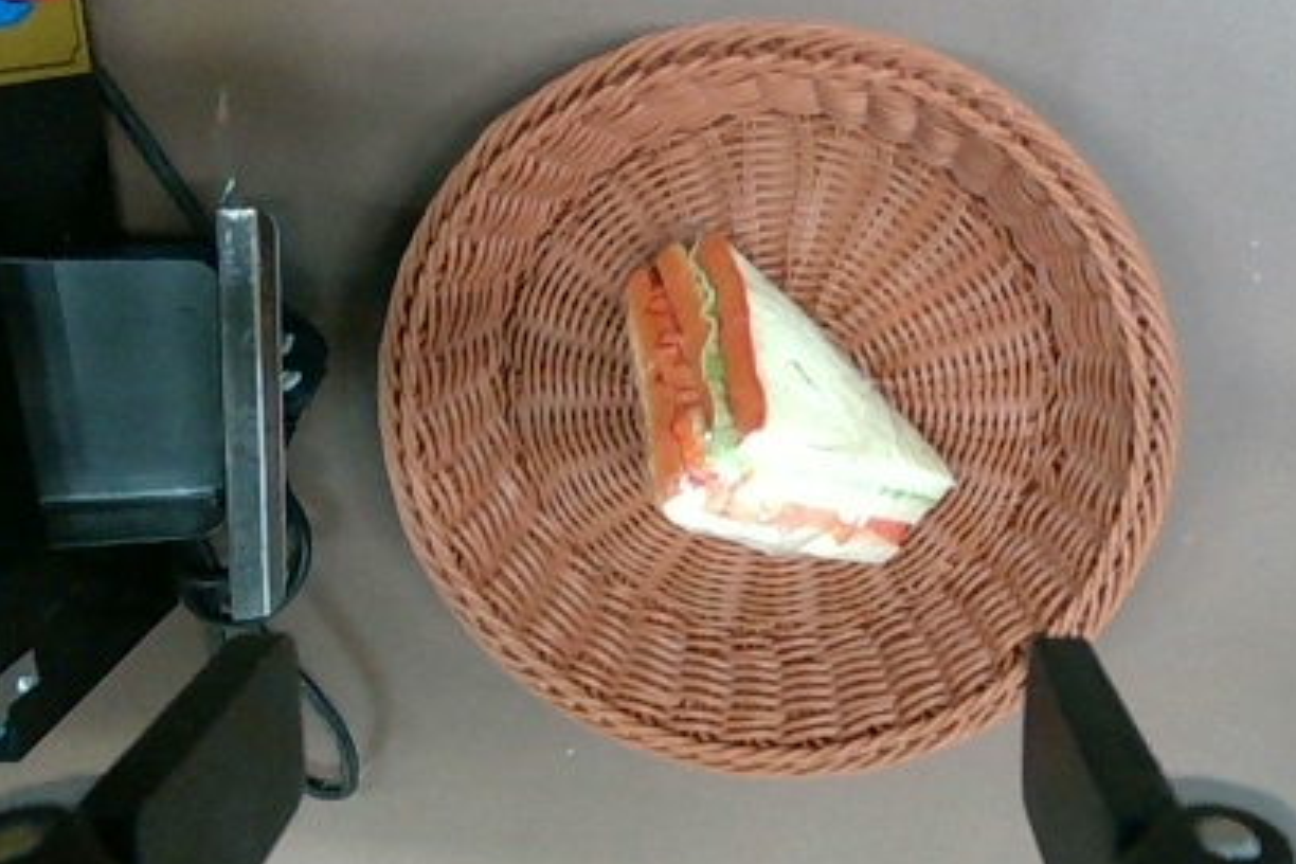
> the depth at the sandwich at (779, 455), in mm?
378 millimetres
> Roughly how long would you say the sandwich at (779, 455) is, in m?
0.138 metres
